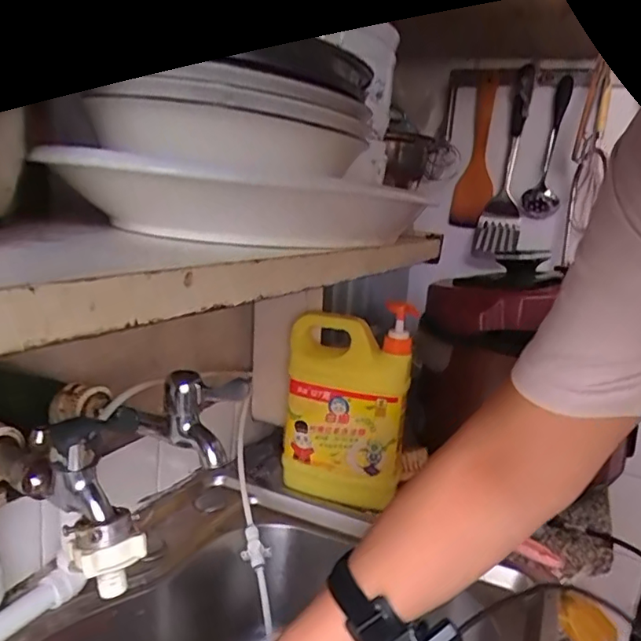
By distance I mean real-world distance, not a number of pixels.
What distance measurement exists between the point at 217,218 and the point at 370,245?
14.1 centimetres

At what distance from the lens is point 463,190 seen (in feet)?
3.307

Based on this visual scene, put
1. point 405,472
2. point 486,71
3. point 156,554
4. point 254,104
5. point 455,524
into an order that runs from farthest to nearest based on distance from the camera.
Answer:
point 486,71 > point 405,472 > point 156,554 > point 455,524 > point 254,104

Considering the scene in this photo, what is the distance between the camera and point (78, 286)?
0.167 metres

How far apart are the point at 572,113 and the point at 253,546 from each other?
0.823 metres

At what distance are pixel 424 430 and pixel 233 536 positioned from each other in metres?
0.299

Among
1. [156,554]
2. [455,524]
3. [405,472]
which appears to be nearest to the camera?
[455,524]

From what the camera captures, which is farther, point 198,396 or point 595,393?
point 198,396

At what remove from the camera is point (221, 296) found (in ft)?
0.767

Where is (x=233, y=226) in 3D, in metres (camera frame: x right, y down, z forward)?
(-0.047, -0.050, 0.301)

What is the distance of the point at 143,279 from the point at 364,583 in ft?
0.997

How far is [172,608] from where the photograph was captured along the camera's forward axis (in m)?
0.548

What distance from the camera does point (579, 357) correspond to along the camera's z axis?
320 millimetres

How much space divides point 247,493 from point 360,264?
1.317 feet

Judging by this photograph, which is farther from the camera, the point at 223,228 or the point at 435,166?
the point at 435,166

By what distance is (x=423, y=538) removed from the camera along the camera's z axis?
1.258 feet

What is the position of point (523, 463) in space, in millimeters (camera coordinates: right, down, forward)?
(135, 95, 373)

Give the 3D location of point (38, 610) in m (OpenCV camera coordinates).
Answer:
(-0.230, 0.237, 0.458)

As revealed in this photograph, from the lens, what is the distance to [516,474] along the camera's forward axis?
1.226 feet

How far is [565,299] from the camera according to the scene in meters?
0.340

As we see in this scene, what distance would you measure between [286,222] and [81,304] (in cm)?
16.2

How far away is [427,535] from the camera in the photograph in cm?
38.3
